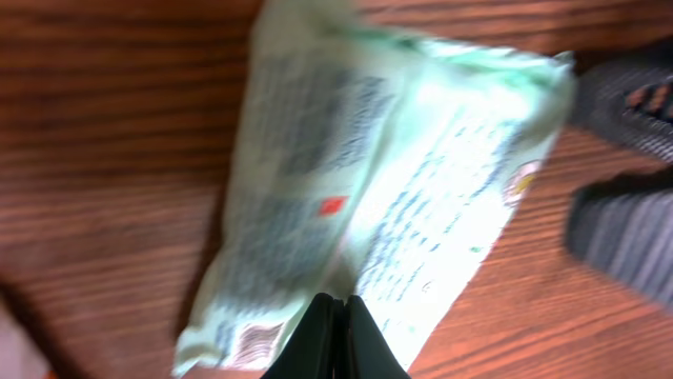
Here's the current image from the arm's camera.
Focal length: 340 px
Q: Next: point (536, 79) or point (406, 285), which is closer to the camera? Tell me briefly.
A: Of point (536, 79) and point (406, 285), nearest the camera position is point (536, 79).
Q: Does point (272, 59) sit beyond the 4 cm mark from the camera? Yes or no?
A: Yes
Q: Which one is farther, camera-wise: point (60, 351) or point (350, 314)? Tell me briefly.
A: Between point (60, 351) and point (350, 314), the one lying at greater depth is point (60, 351).
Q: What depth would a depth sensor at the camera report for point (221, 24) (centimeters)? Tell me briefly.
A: Point (221, 24) has a depth from the camera of 7.8 cm.
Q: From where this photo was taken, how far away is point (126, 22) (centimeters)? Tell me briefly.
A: The camera sees point (126, 22) at a depth of 7.4 cm.
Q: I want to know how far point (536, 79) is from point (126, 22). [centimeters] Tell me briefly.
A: The distance separating point (536, 79) and point (126, 22) is roughly 10.8 cm.
